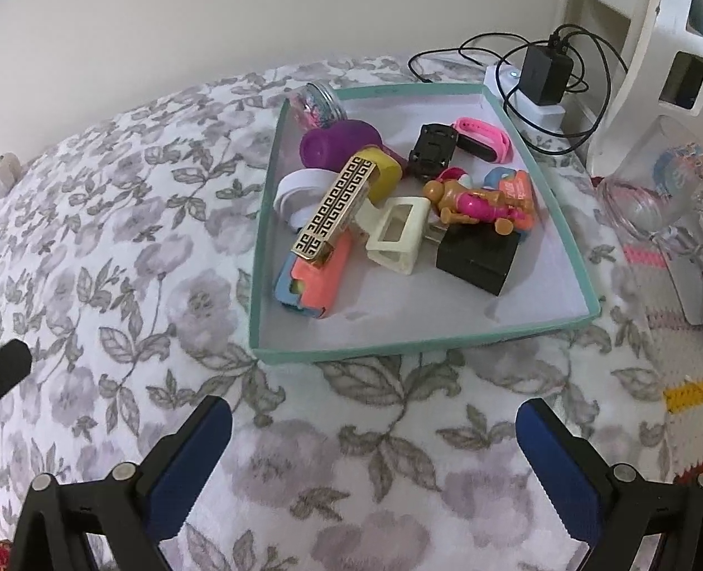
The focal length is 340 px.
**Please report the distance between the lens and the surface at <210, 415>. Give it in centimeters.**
Around 9.0cm.

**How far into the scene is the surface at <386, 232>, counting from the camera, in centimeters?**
About 24.0cm.

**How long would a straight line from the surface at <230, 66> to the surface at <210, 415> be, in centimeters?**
Somewhere around 58.3cm.

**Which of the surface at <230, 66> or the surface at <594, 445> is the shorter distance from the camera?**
That would be the surface at <594, 445>.

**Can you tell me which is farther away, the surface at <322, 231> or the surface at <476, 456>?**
It would be the surface at <322, 231>.

